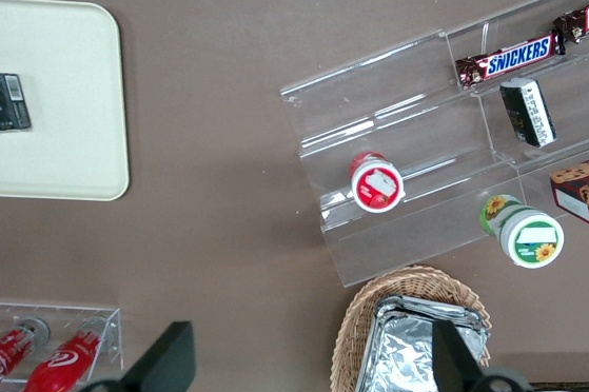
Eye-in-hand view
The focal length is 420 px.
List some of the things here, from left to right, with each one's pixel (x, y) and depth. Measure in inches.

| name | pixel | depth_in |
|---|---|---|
| white red-lidded container | [376, 184] | 16.1 |
| chocolate bar | [478, 69] | 19.4 |
| small black box | [527, 111] | 17.4 |
| white green-lidded container | [530, 237] | 14.5 |

